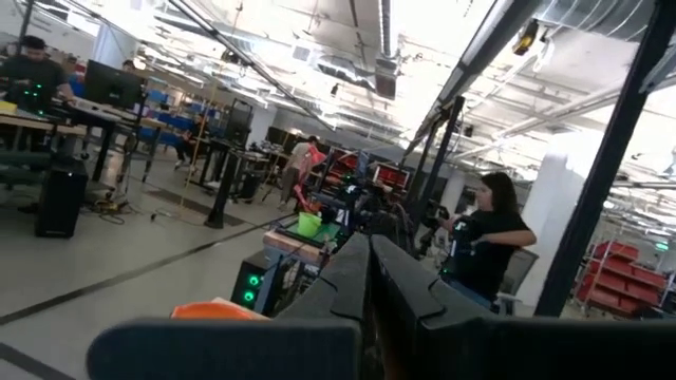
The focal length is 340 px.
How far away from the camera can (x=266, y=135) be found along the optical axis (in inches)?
225.76

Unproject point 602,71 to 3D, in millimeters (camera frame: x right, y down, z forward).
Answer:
(2662, -1235, 3430)

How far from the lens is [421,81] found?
5080mm

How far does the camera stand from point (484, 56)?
232.3 centimetres

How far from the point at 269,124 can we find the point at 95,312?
4.13 m

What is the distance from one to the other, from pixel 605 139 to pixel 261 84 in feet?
18.22

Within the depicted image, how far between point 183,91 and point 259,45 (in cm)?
140.7

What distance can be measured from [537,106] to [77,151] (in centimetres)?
554.1

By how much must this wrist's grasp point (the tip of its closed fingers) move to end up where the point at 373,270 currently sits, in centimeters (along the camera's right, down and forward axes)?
(-0.1, 0.1, -2.0)

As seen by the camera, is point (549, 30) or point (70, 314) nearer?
point (70, 314)

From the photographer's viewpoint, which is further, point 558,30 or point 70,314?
point 558,30

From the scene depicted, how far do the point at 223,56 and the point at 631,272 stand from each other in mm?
6955

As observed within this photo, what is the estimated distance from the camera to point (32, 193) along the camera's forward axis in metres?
3.40

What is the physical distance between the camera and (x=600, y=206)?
669 mm

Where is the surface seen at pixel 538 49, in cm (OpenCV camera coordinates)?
(194.5, -141.5, 332.8)

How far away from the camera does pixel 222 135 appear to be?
530.9 centimetres

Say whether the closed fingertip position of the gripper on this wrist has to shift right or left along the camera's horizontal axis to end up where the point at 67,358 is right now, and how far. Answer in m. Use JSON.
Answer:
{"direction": "left", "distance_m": 1.368}

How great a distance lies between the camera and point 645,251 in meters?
4.84

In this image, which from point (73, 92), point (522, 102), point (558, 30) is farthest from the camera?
point (522, 102)

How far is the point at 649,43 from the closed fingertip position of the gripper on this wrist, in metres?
0.85

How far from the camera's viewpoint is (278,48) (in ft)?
18.11

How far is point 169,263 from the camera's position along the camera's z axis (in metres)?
3.04

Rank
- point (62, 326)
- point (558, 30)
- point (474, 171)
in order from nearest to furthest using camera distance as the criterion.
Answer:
point (62, 326), point (558, 30), point (474, 171)

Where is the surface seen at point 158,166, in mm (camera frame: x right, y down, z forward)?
(-3285, -483, 6164)

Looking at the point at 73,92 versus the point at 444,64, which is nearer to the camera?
the point at 73,92

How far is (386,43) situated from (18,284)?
3999mm

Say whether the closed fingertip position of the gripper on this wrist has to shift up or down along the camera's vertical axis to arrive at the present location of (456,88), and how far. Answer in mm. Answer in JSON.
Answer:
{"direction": "up", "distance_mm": 928}
